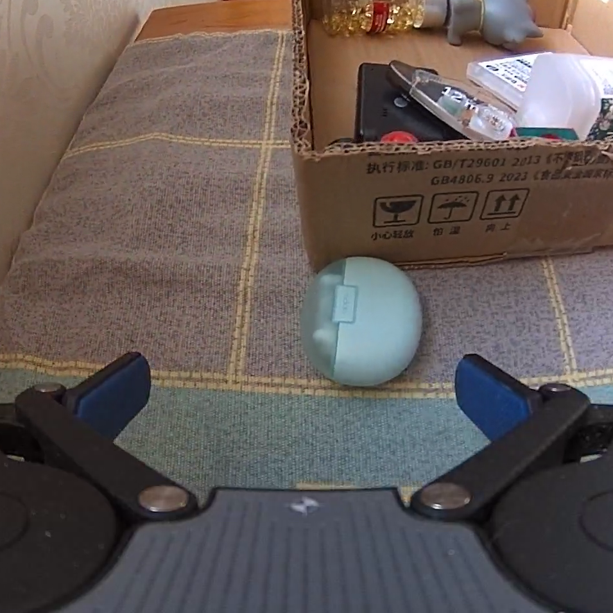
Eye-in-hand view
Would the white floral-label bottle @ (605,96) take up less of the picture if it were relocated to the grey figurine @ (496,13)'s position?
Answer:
yes
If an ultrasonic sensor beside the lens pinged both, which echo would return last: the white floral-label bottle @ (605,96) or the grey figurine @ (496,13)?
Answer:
the grey figurine
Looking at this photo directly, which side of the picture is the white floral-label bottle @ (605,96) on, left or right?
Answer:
right
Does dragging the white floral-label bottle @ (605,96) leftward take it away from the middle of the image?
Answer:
no
